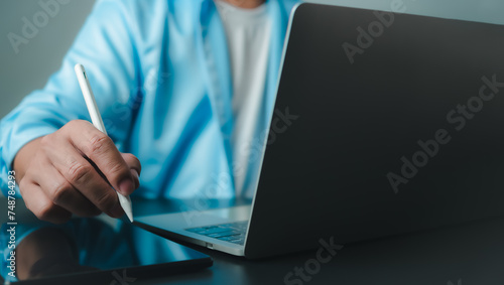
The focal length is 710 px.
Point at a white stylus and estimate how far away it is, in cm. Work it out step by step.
Pixel: (100, 126)
Edges: (78, 63), (132, 221)
Size in the image = sqrt((132 - 78)^2 + (221 - 63)^2) = 167 px
Actual size: about 15.5 cm
Depth = focal length * actual size / size in the image = 710 * 15.5 / 167 = 65.9 cm
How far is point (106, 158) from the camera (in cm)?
61.0
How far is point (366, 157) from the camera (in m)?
0.57
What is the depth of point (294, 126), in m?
0.52
